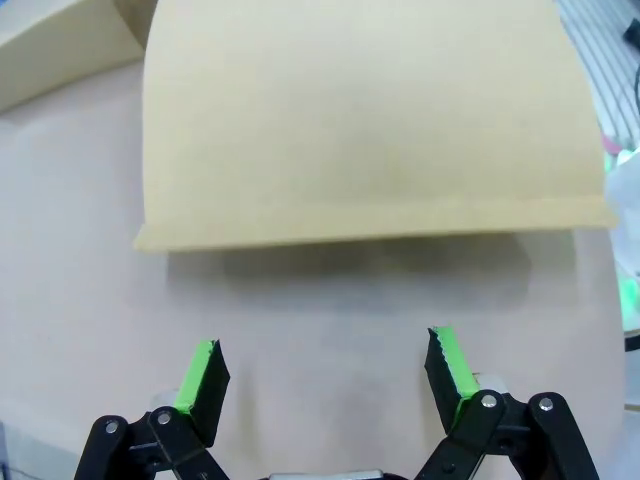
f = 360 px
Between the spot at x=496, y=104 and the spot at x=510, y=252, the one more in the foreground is the spot at x=496, y=104.
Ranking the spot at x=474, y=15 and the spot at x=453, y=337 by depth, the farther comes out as the spot at x=474, y=15.
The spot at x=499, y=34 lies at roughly 5.9 in from the camera.
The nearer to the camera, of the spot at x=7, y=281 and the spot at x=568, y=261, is the spot at x=568, y=261.
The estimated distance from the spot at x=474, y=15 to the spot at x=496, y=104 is 2.2 in.
